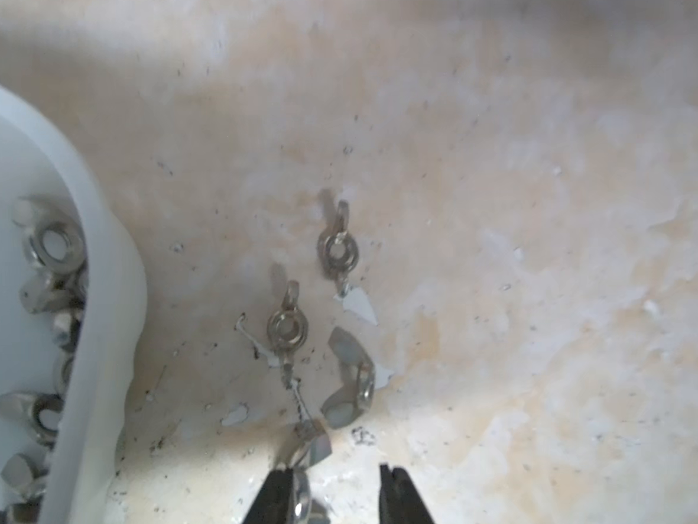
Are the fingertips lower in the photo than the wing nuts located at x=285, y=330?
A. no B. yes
B

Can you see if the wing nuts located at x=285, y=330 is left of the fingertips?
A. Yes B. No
A

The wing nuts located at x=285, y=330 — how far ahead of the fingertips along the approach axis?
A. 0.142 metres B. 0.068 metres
B

